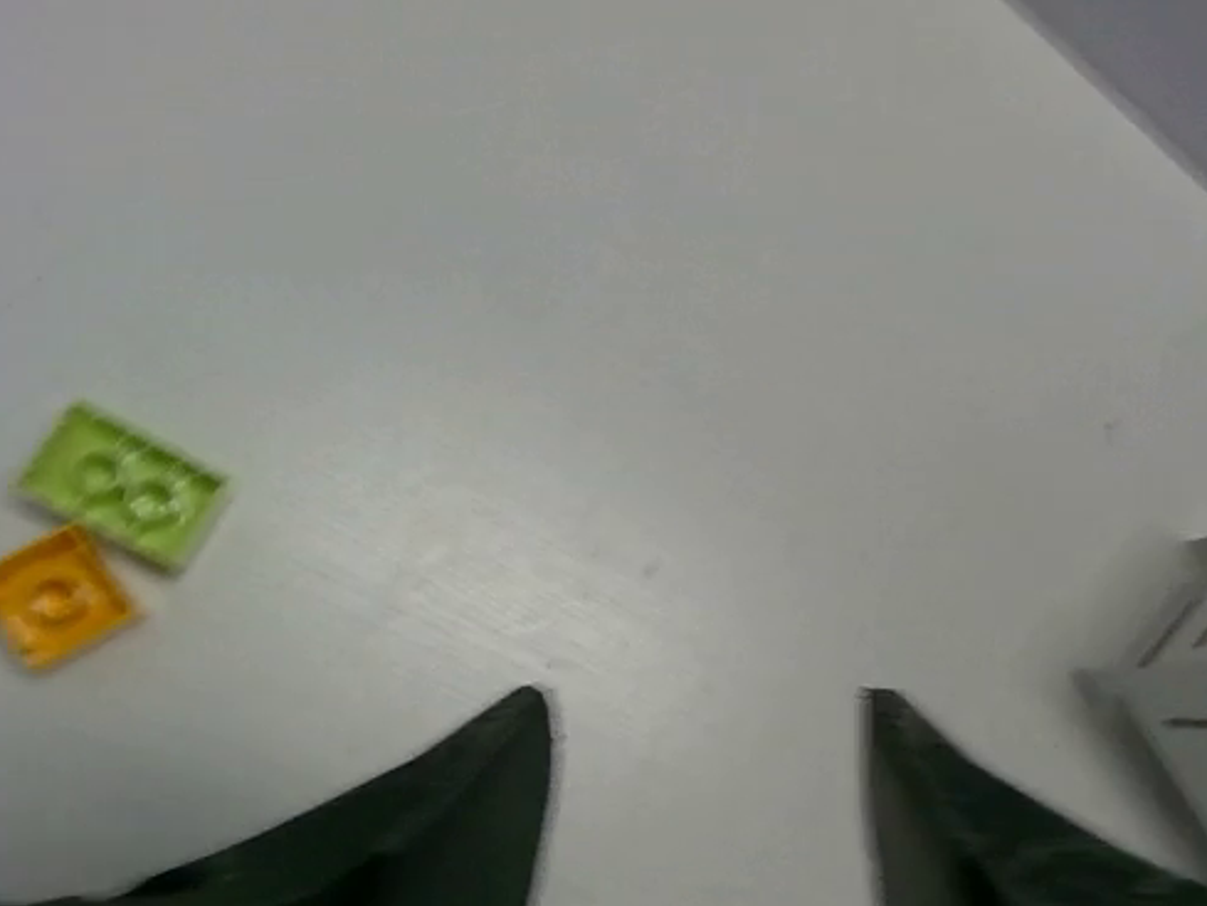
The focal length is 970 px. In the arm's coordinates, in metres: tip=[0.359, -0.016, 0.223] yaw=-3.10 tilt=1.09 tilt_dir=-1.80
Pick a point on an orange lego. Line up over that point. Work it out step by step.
Orange lego: pixel (53, 596)
Spot straight below the gripper: (450, 719)
Error right in the picture: about -0.120 m
Error up in the picture: about 0.035 m
Picture right, in the arm's axes = (cos(yaw), sin(yaw)) = (cos(-3.10), sin(-3.10)) = (-0.999, -0.042)
Picture up, in the arm's axes = (-sin(yaw), cos(yaw)) = (0.042, -0.999)
Move = error right * picture right + error up * picture up = -0.120 * (-0.999, -0.042) + 0.035 * (0.042, -0.999) = (0.121, -0.030) m
New position = tip + move = (0.359, -0.016) + (0.121, -0.030) = (0.480, -0.046) m
Distance to move = sqrt(0.121^2 + (-0.030)^2) = 0.125 m
Lined up before the move (within 0.02 m)? 0.125 >= 0.02, so no
